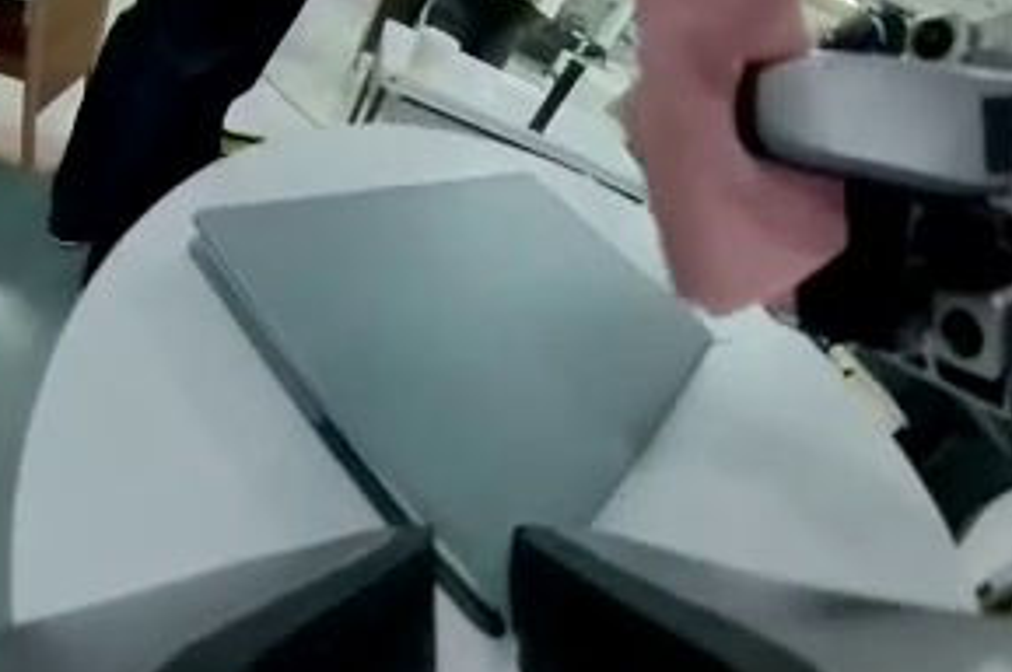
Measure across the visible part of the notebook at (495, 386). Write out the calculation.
Physical span: about 15.7 cm
Opposite edges: (291, 200), (612, 492)
Apparent span = sqrt((612 - 291)^2 + (492 - 200)^2) = 434 px
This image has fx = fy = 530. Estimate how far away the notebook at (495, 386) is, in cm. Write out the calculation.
Distance = focal length * physical span / apparent span = 530 * 15.7 / 434 = 19.2 cm
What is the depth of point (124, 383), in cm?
12.4
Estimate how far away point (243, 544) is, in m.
0.11
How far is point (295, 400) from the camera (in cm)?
14.6
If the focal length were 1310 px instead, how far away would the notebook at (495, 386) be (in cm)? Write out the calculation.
Distance = focal length * physical span / apparent span = 1310 * 15.7 / 434 = 47.4 cm
